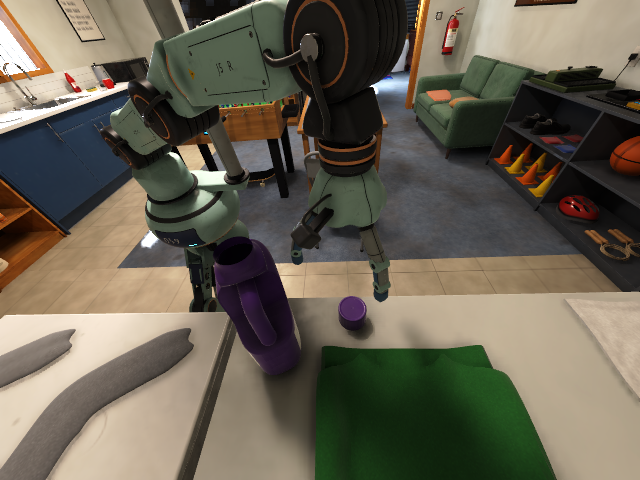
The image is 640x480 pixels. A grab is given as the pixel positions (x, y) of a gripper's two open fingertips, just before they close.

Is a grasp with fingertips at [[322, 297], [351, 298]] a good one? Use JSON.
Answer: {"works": false, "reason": "slips"}

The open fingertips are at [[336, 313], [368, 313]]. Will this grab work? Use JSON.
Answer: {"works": true}

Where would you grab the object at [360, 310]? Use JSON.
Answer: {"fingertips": [[334, 314], [370, 317]]}

